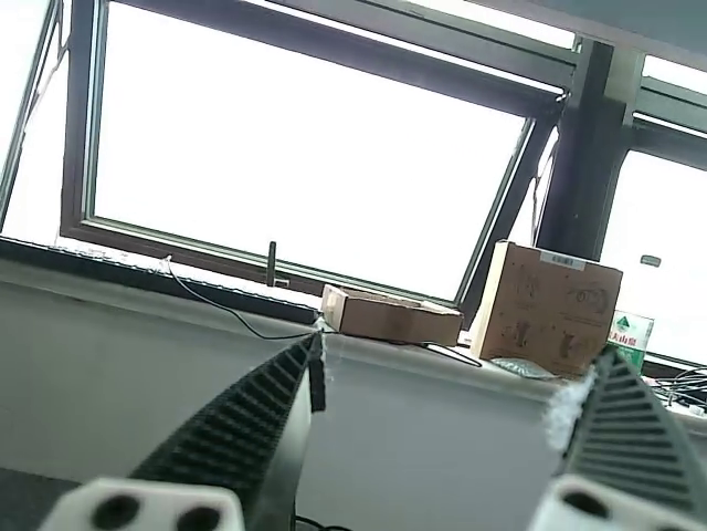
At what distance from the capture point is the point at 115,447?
0.675 metres

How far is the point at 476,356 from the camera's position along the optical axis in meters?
0.714

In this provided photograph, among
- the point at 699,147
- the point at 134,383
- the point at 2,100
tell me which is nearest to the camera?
the point at 134,383

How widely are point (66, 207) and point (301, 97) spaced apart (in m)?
0.456

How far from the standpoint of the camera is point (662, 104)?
0.864 m

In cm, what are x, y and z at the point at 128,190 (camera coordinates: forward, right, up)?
(92.4, -41.5, 14.0)

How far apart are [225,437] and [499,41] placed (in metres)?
0.896

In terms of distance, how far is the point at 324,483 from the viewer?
694mm

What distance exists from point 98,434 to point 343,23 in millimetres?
729

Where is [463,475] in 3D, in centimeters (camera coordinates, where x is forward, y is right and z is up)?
(70.8, 15.5, -29.4)

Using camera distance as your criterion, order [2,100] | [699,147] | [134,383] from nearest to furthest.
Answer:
[134,383], [2,100], [699,147]

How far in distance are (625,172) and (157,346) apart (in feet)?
2.795

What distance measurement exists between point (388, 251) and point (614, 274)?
0.407m

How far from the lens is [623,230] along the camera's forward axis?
0.947m

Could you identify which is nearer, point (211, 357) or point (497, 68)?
point (211, 357)

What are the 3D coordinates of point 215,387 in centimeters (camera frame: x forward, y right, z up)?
(67.5, -18.6, -16.3)

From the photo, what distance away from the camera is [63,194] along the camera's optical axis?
879 millimetres

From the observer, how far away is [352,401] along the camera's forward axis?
0.686 metres

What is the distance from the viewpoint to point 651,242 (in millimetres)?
956

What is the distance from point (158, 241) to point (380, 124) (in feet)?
1.507

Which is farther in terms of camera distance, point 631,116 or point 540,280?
point 631,116

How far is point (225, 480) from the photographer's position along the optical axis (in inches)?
3.25

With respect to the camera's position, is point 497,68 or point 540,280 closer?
point 540,280
